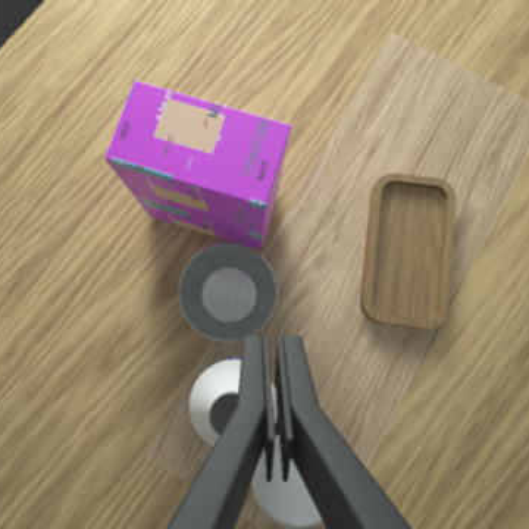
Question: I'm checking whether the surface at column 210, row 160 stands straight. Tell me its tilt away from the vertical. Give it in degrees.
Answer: 90

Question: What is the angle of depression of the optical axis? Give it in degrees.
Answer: 81

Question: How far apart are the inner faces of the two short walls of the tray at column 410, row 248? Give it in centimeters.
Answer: 14.3

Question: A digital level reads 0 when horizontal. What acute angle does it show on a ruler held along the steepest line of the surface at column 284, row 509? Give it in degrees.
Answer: 0

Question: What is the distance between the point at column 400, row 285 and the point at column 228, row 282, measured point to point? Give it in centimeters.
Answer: 18.0

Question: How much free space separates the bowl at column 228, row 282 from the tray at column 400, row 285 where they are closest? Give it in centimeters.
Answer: 9.1

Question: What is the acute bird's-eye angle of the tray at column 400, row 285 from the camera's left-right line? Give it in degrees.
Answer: 83

